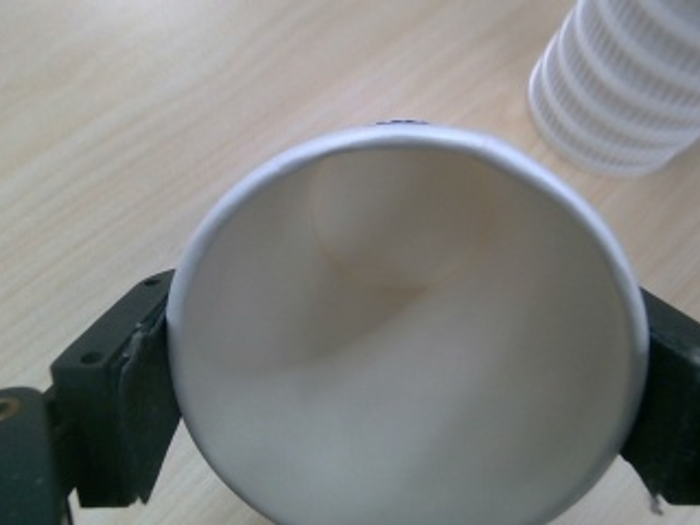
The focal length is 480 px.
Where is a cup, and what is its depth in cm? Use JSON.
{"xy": [407, 329], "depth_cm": 11.3}
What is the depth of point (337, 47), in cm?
24.1
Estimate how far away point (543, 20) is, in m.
0.25
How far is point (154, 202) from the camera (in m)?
0.21
